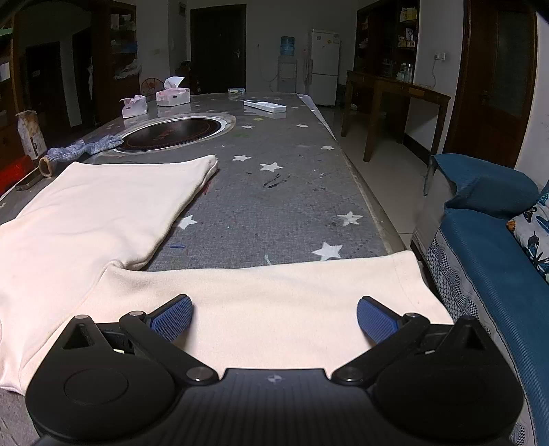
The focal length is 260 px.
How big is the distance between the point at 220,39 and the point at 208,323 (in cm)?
517.1

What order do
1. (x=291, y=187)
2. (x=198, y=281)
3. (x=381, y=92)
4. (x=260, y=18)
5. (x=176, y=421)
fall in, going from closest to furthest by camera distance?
(x=176, y=421), (x=198, y=281), (x=291, y=187), (x=381, y=92), (x=260, y=18)

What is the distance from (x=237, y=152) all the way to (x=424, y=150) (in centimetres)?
259.7

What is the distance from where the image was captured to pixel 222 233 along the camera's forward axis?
0.718ft

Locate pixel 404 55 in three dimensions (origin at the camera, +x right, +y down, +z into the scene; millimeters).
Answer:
(1664, -2316, 2306)

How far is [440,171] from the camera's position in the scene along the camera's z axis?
0.907 meters

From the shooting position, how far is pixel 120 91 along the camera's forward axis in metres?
2.918

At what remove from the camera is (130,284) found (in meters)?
0.141

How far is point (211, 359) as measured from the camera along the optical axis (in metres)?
0.116

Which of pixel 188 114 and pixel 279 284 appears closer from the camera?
pixel 279 284

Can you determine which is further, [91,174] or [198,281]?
[91,174]

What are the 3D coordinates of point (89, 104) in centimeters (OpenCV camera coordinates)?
(-314.1, -226.7, 305.0)

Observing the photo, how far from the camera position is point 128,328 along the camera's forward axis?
73mm

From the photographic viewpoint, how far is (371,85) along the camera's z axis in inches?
68.82

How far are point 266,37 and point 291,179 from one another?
16.022 feet

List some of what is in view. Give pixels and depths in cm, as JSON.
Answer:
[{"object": "cream long-sleeved garment", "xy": [103, 213], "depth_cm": 23.1}, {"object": "remote", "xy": [264, 105], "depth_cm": 61.5}, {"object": "blue sofa", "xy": [487, 247], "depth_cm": 68.9}, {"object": "grey star-patterned table", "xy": [275, 192], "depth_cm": 27.6}, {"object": "round inset hob", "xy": [172, 132], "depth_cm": 49.6}]

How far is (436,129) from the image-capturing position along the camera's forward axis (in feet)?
6.370

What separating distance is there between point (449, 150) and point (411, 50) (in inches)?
58.46
